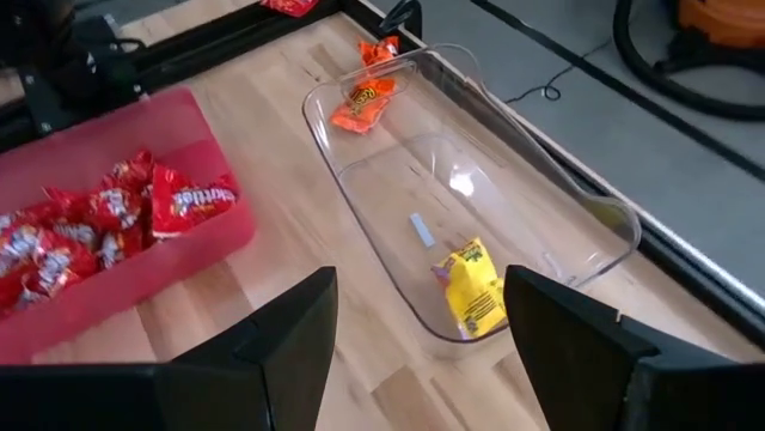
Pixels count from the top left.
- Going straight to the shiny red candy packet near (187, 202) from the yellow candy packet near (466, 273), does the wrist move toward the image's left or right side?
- Left
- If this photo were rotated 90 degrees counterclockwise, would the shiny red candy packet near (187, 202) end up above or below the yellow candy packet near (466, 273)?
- Below
